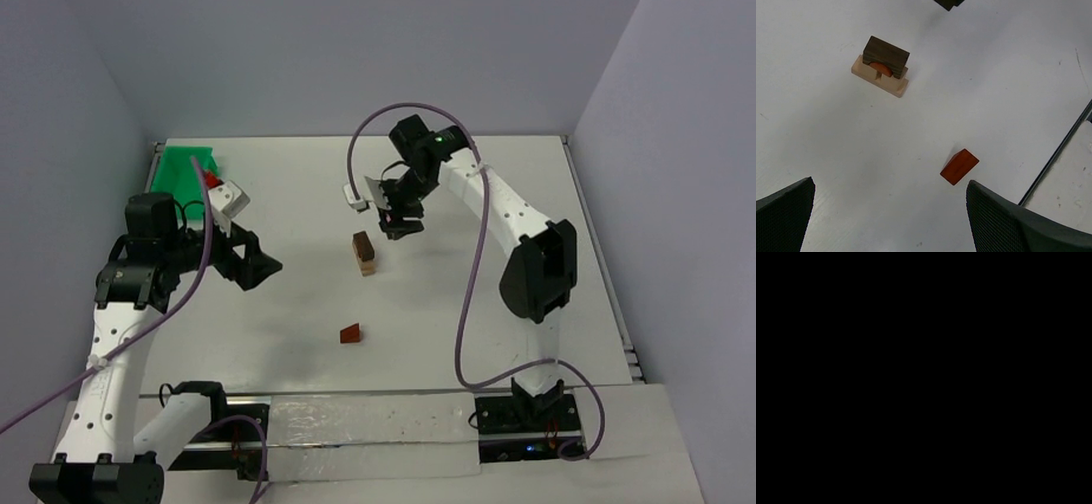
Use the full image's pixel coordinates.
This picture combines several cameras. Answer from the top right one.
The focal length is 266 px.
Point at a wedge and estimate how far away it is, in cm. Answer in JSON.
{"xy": [959, 166], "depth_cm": 40.1}
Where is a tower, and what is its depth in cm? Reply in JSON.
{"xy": [881, 65], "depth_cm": 37.3}
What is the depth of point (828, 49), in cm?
43.3
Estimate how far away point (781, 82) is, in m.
0.407
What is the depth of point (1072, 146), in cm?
46.6
